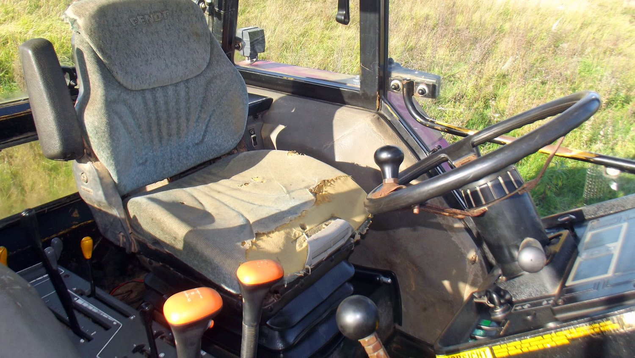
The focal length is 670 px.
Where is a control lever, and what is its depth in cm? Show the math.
Pixel: (51, 272)
Edge pixels: (23, 211), (82, 337)
Apparent size = sqrt((82 - 23)**2 + (337 - 211)**2) = 139 px
Actual size ~ 25.7 cm
Distance from the camera = focal length * actual size / apparent size = 670 * 25.7 / 139 = 123.9 cm
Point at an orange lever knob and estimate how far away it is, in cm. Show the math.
Pixel: (191, 306)
Edge pixels: (163, 313), (221, 298)
Apparent size = sqrt((221 - 163)**2 + (313 - 298)**2) = 60 px
Actual size ~ 8.3 cm
Distance from the camera = focal length * actual size / apparent size = 670 * 8.3 / 60 = 92.7 cm
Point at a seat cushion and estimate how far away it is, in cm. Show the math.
Pixel: (246, 212)
Edge pixels: (133, 229), (364, 192)
Apparent size = sqrt((364 - 133)**2 + (229 - 192)**2) = 234 px
Actual size ~ 46.8 cm
Distance from the camera = focal length * actual size / apparent size = 670 * 46.8 / 234 = 134.0 cm
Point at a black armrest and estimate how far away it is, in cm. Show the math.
Pixel: (50, 101)
Edge pixels: (32, 39), (68, 159)
Apparent size = sqrt((68 - 32)**2 + (159 - 39)**2) = 125 px
Actual size ~ 23.9 cm
Distance from the camera = focal length * actual size / apparent size = 670 * 23.9 / 125 = 128.1 cm
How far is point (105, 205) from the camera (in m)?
1.384
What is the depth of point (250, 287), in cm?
98.3
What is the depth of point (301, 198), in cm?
137.5
